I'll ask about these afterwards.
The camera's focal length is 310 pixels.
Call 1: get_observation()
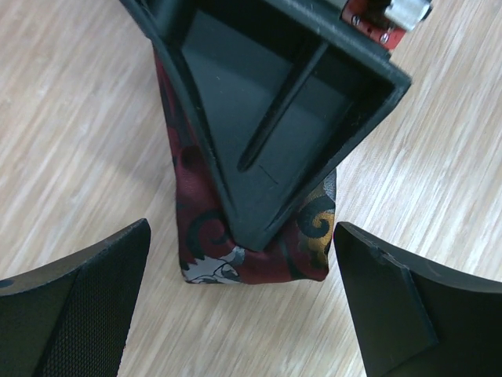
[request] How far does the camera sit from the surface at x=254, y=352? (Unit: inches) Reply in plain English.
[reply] I'd estimate 6.6 inches.
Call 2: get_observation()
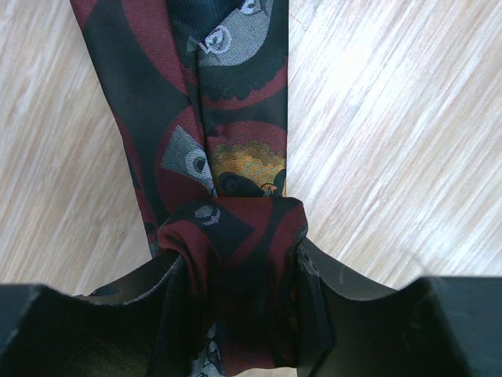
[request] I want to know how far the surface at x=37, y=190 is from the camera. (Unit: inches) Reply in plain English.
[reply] Roughly 5.6 inches from the viewpoint.
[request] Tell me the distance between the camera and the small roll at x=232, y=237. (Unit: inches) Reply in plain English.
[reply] 4.4 inches.
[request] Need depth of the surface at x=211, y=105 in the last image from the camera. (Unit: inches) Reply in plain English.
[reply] Approximately 5.4 inches.
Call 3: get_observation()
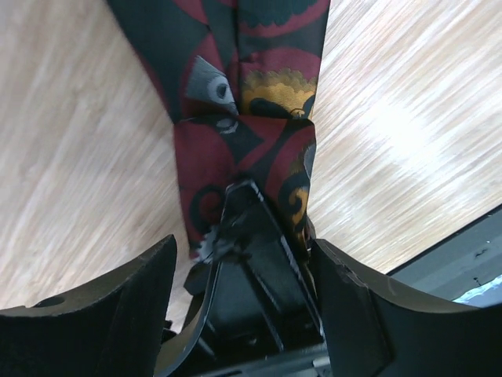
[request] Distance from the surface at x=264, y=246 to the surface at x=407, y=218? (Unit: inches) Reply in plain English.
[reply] 6.3 inches
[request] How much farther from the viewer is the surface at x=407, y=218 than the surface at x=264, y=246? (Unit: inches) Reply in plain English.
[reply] The gap is 4.3 inches.
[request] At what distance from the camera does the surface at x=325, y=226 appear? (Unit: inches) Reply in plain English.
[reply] Approximately 9.2 inches.
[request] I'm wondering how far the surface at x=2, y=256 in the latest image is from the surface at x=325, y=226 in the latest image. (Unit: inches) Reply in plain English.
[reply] 9.0 inches
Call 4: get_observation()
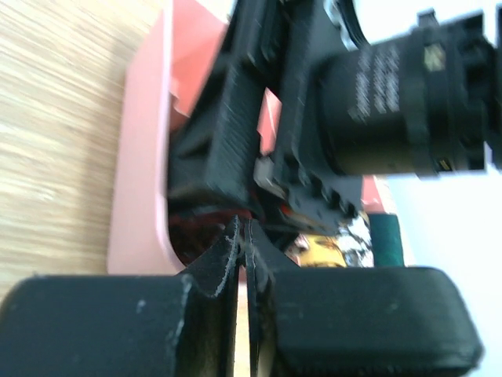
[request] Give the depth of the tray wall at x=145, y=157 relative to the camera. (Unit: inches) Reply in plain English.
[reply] 6.8 inches, roughly.
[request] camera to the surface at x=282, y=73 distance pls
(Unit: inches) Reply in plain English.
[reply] Maybe 5.4 inches.
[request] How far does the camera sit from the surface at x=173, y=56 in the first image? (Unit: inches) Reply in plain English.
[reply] 3.2 inches or so.
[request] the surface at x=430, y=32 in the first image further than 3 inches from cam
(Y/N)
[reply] Y
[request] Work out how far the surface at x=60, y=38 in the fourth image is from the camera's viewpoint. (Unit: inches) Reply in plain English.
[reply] Roughly 9.4 inches from the viewpoint.
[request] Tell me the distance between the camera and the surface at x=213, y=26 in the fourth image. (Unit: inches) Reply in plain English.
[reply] Depth: 10.7 inches.
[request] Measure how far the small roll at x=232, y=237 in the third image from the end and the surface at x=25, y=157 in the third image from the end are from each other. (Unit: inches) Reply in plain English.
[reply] About 4.1 inches.
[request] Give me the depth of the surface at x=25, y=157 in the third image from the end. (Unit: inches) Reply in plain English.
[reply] Around 5.4 inches.
